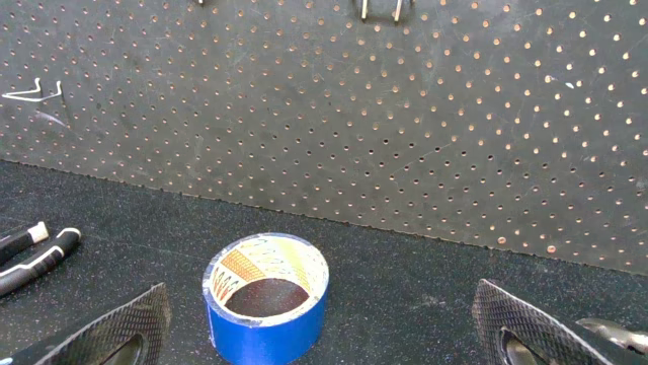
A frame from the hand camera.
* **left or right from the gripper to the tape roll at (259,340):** left
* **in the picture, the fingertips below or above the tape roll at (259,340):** above
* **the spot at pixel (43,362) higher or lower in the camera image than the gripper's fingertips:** lower
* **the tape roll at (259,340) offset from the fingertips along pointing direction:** 0.06 meters
